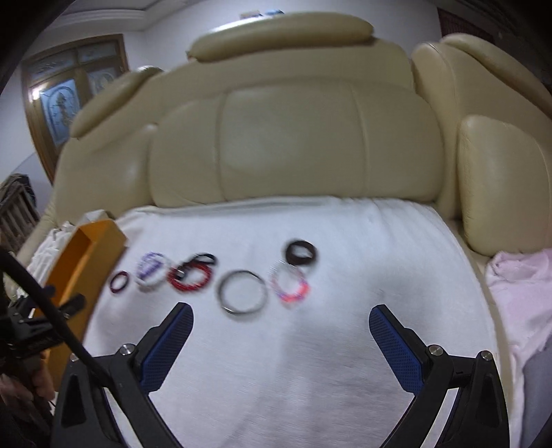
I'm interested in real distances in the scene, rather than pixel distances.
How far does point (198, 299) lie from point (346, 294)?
0.183 m

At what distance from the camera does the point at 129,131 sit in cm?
49.2

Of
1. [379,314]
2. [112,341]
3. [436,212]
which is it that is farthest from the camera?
[436,212]

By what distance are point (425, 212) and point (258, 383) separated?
38.9 centimetres

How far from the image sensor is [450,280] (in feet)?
0.698

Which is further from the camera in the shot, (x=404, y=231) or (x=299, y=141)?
(x=299, y=141)

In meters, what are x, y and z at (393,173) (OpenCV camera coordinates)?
(0.217, -0.132, 0.347)

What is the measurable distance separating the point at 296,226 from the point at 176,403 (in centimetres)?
29.5

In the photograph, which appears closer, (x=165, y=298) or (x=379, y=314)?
(x=379, y=314)

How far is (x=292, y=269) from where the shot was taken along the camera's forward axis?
0.271 m

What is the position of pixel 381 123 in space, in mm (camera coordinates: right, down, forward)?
(195, -229, 326)

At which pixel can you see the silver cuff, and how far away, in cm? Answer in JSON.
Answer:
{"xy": [242, 291], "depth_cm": 25.6}

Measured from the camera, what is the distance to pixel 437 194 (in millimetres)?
380

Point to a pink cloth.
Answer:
(518, 296)

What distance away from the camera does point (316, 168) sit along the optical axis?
357 millimetres

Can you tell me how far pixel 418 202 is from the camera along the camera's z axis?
375 millimetres

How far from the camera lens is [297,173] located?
0.365 meters

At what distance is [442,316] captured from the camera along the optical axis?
18.1 cm

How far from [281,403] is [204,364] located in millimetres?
92
